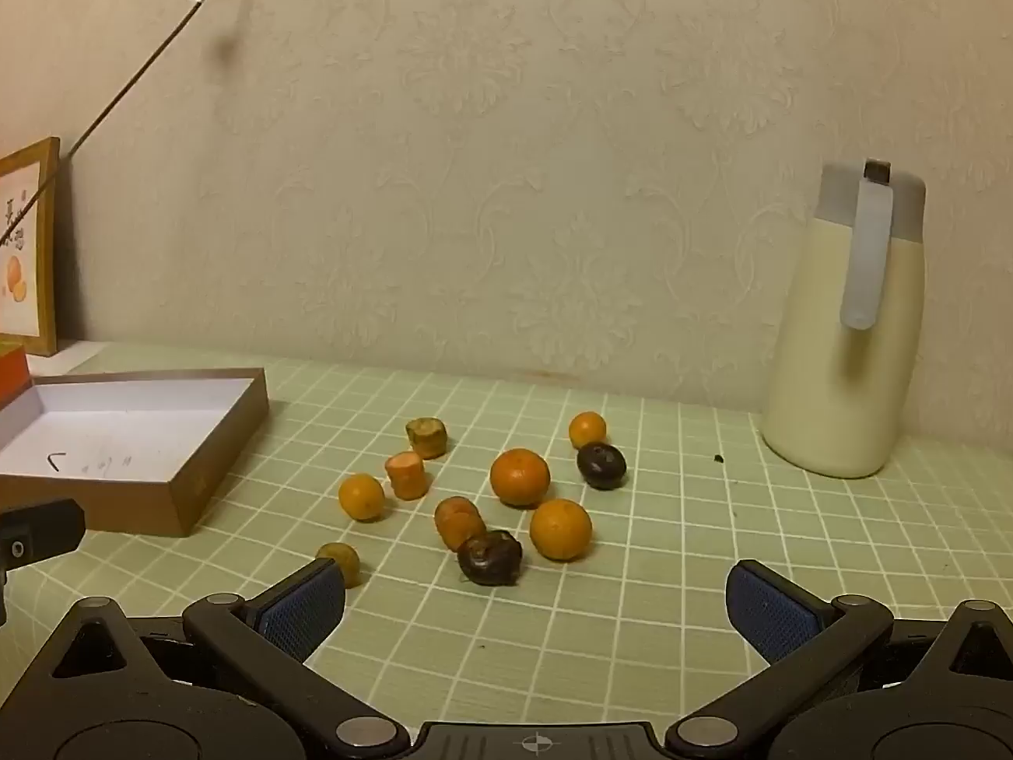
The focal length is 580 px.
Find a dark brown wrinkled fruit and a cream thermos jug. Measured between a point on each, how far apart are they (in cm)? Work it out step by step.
Dark brown wrinkled fruit: pixel (492, 555), depth ≈ 35.0 cm
Cream thermos jug: pixel (846, 348), depth ≈ 42.8 cm
Offset across the image ≈ 31.6 cm
Depth offset = 42.8 - 35.0 = 7.8 cm
Distance = √(offset across the image² + depth offset²) = √(31.6² + 7.8²) = 32.5 cm
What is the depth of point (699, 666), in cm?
29.7
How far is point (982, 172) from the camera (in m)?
0.45
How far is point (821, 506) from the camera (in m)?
0.44
